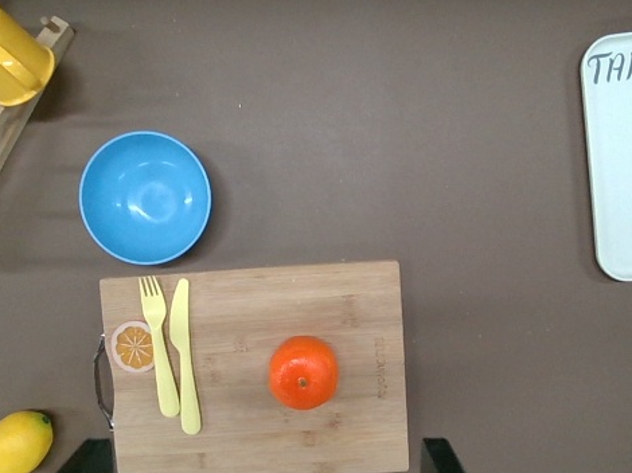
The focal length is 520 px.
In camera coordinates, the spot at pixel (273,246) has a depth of five hundred eighty millimetres.
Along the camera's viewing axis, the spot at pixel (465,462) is five hundred eighty-eight millimetres out.
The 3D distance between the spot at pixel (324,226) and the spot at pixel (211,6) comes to two hundred seventy millimetres.
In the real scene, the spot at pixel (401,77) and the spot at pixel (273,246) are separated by two hundred thirty-two millimetres, point to point.
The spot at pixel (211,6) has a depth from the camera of five hundred seventy millimetres.
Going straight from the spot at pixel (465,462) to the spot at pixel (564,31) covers four hundred ninety-one millimetres.
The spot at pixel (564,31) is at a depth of five hundred seventy-six millimetres.
